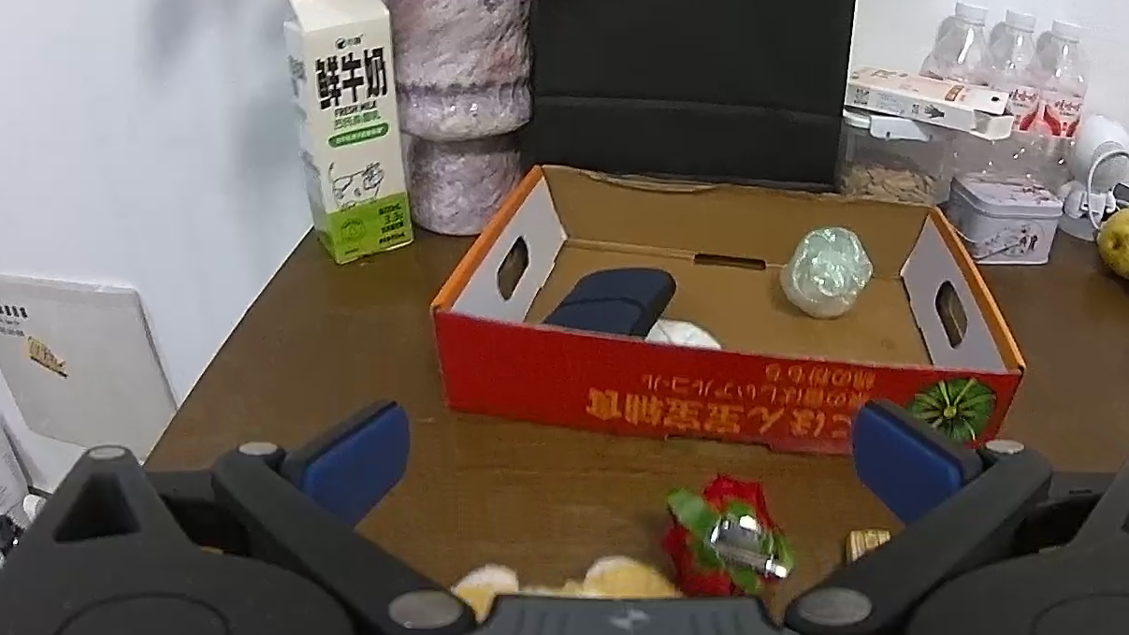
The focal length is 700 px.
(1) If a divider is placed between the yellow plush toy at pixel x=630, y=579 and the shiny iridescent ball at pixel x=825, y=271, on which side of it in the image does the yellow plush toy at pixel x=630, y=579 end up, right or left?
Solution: Left
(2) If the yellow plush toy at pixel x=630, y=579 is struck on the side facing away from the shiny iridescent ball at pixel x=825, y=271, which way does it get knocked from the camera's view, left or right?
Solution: Right
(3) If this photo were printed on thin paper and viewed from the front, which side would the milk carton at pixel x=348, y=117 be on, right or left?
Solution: Left
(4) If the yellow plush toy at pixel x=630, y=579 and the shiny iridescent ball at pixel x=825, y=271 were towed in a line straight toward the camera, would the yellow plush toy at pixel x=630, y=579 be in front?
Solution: Yes
